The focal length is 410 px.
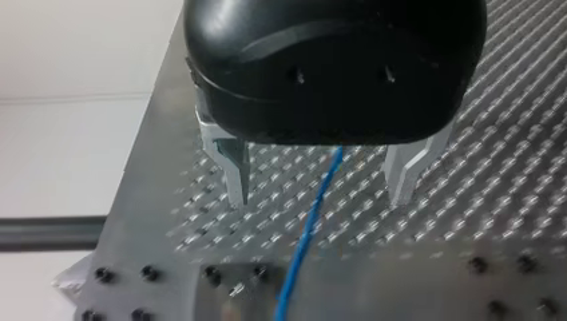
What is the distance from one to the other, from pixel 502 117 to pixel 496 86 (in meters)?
0.05

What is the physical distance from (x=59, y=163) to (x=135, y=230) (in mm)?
1238

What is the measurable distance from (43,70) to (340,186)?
1539 mm

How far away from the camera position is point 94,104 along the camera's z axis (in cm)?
156.9

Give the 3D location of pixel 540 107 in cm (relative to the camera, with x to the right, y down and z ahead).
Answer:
(23.5, -5.7, 37.8)

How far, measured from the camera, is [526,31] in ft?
1.57

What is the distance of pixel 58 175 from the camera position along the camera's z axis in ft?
4.31

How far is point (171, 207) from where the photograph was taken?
0.31 metres

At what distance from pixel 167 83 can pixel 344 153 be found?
20.8 cm

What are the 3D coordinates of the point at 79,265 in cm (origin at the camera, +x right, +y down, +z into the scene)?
(-14.8, 6.9, 29.2)

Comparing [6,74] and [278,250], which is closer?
[278,250]

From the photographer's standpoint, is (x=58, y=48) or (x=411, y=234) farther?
(x=58, y=48)

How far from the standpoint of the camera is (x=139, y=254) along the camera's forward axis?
28.1cm

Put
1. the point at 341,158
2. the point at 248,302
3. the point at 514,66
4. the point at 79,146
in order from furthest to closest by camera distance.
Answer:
1. the point at 79,146
2. the point at 514,66
3. the point at 341,158
4. the point at 248,302

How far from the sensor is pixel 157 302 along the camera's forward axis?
25.5 cm

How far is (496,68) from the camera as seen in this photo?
425mm

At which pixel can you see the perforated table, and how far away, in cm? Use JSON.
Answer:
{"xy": [482, 214], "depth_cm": 29.4}

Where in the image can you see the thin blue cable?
(306, 236)

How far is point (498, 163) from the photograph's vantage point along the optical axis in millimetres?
329
